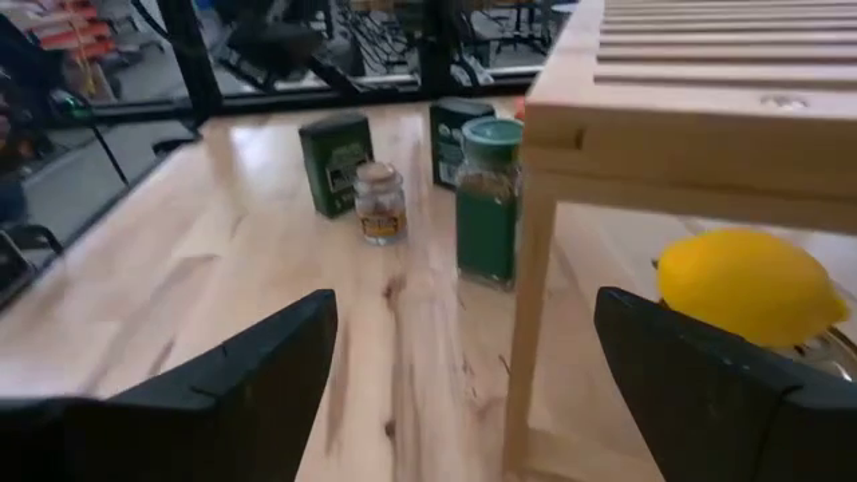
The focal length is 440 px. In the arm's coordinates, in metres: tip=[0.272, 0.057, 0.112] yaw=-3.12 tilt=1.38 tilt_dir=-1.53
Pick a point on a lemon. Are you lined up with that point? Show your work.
Lemon: at (742, 280)
Spot straight below the gripper: below the picture
Gap right in the picture ≈ 0.120 m
Gap up in the picture ≈ 0.064 m
Picture right, in the arm's axes = (cos(yaw), sin(yaw)) = (cos(-3.12), sin(-3.12)) = (-1.000, -0.022)
Picture up, in the arm's axes = (-sin(yaw), cos(yaw)) = (0.022, -1.000)
Move = gap right * picture right + gap up * picture up = 0.120 * (-1.000, -0.022) + 0.064 * (0.022, -1.000) = (-0.119, -0.067) m
Goal = tip + move = (0.272, 0.057) + (-0.119, -0.067) = (0.153, -0.010) m
Length of the move = sqrt((-0.119)^2 + (-0.067)^2) = 0.137 m
Lined up (within 0.02 m)? 0.137 >= 0.02, so no
